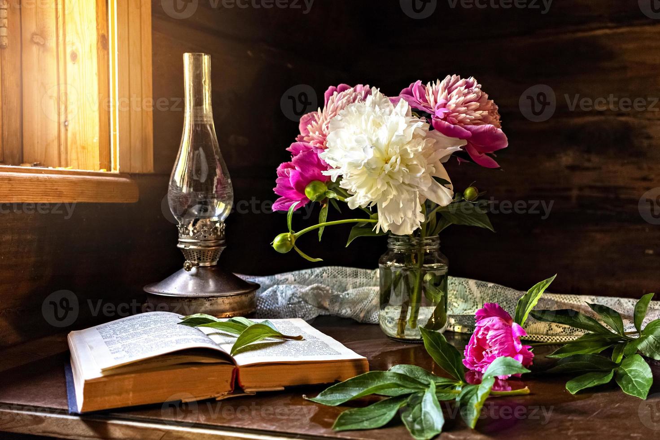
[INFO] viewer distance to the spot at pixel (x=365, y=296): 138.1 cm.
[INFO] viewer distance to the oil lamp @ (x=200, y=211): 128.6 cm.
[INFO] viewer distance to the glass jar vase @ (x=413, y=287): 116.1 cm.
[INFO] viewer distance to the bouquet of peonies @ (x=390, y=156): 101.6 cm.
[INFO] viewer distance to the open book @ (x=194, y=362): 96.6 cm.
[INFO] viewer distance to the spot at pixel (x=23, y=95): 130.6 cm.
